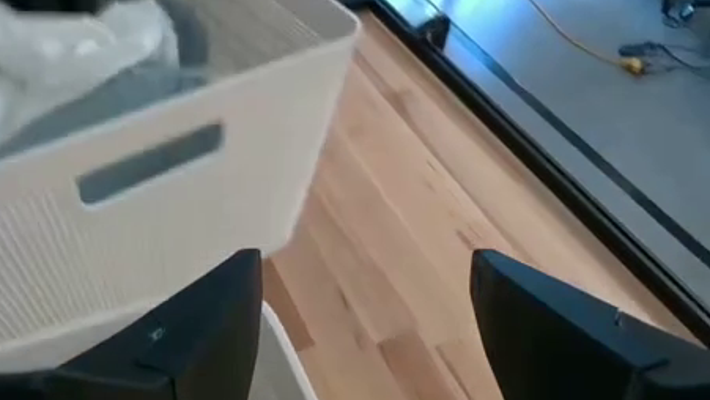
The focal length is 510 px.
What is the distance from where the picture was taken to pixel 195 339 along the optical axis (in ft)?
0.22

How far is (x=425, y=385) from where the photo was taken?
1.316 feet

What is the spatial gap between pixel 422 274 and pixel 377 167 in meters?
0.14

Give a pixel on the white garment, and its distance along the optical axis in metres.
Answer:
(38, 48), 0.267 metres

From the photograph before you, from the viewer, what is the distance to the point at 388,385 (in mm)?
396

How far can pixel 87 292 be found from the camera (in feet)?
0.98

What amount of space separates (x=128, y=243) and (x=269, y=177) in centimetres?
10.4

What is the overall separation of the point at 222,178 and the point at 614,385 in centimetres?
27.6

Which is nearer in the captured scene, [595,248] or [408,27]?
[595,248]

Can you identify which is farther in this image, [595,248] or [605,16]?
[605,16]

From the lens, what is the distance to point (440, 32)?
728mm

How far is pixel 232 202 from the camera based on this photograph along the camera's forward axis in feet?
1.12

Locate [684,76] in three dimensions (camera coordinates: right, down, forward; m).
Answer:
(1.673, -0.632, 2.648)

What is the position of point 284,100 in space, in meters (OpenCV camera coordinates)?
(-0.043, -0.060, 0.302)

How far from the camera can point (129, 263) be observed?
30.9cm

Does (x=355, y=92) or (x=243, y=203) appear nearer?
(x=243, y=203)

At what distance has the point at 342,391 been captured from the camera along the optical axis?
386 mm

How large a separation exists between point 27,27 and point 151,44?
0.07 m
